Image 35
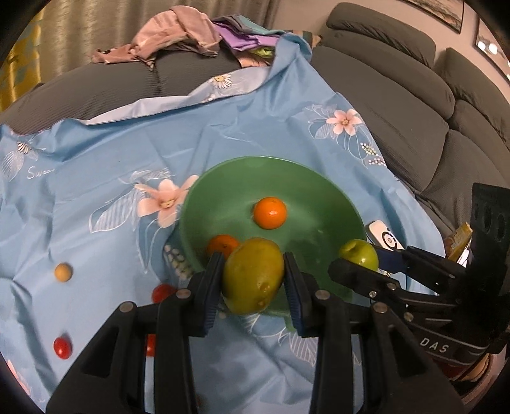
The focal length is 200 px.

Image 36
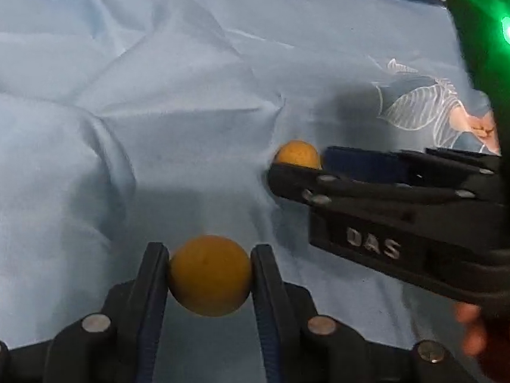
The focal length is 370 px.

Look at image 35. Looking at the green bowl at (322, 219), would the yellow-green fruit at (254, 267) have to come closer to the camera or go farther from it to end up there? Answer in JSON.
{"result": "farther"}
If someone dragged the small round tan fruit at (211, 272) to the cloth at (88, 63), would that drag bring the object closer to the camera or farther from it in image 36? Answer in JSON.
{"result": "farther"}
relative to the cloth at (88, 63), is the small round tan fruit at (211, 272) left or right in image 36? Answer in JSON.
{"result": "right"}
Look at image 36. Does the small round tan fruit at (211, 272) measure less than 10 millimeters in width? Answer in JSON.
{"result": false}
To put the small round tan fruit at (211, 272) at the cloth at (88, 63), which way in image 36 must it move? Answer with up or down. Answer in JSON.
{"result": "up"}
